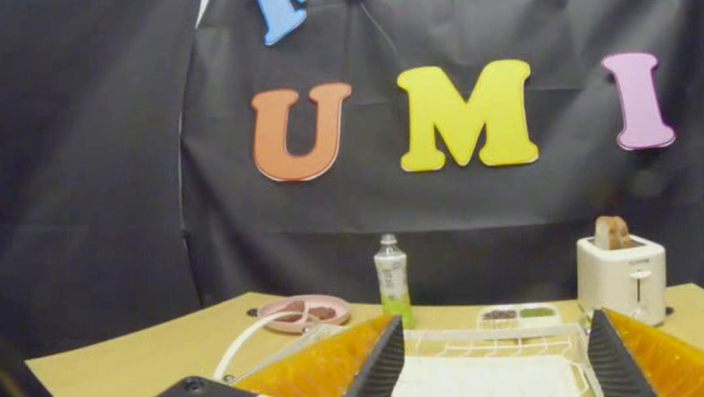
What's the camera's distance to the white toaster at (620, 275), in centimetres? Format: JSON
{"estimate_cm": 48.2}
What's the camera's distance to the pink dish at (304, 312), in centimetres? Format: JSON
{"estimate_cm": 79.6}
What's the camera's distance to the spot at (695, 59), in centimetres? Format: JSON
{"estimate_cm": 68.2}
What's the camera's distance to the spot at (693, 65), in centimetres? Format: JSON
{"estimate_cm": 68.6}
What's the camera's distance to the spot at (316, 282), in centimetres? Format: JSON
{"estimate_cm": 102.3}
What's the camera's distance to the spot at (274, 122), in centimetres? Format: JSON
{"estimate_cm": 107.0}
